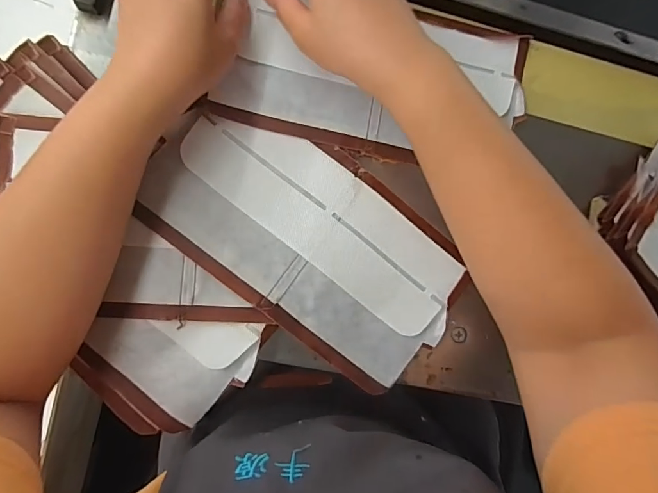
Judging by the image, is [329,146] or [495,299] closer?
[495,299]

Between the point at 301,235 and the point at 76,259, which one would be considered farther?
the point at 301,235

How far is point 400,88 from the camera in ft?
0.856

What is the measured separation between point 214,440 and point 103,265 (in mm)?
124

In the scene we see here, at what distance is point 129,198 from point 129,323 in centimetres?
8.2

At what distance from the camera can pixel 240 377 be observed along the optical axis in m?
0.288

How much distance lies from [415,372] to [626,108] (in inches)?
10.56

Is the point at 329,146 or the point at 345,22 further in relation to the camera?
the point at 329,146

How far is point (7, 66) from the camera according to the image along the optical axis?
27.0 centimetres

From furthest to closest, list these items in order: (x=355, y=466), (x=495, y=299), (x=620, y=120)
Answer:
(x=620, y=120)
(x=495, y=299)
(x=355, y=466)

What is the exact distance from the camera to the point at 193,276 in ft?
0.958

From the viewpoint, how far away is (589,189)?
14.89 inches

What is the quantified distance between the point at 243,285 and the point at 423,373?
5.85 inches

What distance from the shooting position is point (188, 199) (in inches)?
11.53

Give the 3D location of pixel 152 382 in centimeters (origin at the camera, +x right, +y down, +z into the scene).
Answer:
(-11.5, 8.8, 28.3)

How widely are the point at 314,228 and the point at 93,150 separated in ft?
0.482

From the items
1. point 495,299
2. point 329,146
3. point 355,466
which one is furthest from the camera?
point 329,146

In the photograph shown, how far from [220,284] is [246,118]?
119 mm

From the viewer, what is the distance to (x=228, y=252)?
29.7 centimetres

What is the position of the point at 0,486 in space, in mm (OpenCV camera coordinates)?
(-148, 108, 193)

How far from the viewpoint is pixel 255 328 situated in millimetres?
297

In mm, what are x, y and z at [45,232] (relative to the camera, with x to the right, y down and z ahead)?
(-155, -8, 235)

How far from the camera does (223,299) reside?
11.63 inches
